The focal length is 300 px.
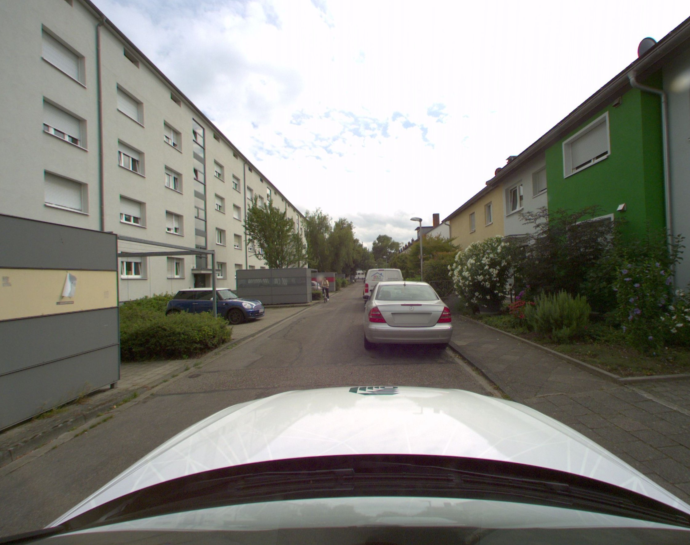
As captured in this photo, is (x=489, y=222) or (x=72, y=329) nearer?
(x=72, y=329)

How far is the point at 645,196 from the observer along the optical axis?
6315 mm

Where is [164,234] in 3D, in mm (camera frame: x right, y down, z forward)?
(-10789, -2277, 19061)

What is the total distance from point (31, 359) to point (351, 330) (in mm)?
6291

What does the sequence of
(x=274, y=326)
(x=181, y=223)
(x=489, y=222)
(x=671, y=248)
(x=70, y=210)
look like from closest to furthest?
(x=671, y=248) < (x=274, y=326) < (x=70, y=210) < (x=489, y=222) < (x=181, y=223)

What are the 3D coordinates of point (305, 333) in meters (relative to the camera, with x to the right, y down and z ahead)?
(-1.08, 1.72, 8.61)

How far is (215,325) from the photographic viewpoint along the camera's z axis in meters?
6.94

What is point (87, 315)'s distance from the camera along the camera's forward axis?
4328mm

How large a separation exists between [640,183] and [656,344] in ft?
12.7

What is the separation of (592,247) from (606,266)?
4.48ft

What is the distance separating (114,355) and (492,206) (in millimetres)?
16795

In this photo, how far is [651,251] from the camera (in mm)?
5122

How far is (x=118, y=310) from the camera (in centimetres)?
483

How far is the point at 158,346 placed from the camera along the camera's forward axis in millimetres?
6527

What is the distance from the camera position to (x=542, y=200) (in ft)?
36.2

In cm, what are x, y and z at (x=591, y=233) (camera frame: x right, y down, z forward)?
(612, -96, 689)

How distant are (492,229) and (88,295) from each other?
16.4 m

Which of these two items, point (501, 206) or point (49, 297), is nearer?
point (49, 297)

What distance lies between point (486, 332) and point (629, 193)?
482 centimetres

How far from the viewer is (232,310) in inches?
468

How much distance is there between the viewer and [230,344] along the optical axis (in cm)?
744

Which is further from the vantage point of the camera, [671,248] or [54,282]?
[671,248]

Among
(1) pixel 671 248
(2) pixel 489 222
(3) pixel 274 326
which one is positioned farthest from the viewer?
(2) pixel 489 222
